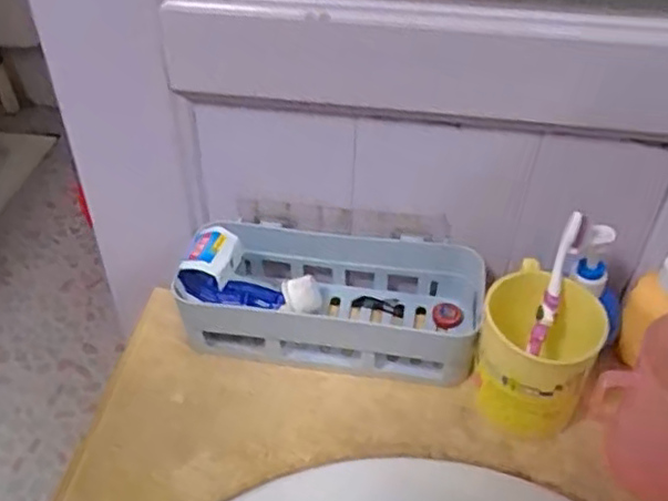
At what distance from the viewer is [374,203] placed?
63.1 centimetres

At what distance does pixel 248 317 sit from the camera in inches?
21.79

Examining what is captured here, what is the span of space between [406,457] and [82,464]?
0.238 metres

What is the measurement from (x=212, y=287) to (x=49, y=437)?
0.918m

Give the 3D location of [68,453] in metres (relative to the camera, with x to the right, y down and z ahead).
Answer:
(-0.510, 0.390, 1.330)

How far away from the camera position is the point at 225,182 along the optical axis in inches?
24.91

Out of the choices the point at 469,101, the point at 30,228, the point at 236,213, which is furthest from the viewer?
the point at 30,228

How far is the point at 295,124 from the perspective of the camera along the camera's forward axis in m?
0.566

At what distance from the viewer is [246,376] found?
585 millimetres

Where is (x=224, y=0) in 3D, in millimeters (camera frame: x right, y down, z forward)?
(-75, -171, 473)

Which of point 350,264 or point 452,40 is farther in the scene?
point 350,264

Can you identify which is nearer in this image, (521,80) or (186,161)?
(521,80)

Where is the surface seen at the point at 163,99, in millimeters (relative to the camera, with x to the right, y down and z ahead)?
(-133, -118, 539)

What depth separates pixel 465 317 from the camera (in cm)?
62.7

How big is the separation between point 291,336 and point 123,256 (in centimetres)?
19.1

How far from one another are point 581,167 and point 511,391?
0.186 m

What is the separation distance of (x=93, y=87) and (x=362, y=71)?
211 millimetres

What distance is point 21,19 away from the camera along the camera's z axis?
173.4cm

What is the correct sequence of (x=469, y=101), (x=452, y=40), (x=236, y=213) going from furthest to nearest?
(x=236, y=213) → (x=469, y=101) → (x=452, y=40)

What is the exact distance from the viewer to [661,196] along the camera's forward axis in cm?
56.1

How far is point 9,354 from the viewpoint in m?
1.498

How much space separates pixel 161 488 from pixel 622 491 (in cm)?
33.4

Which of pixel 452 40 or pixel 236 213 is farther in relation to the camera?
pixel 236 213
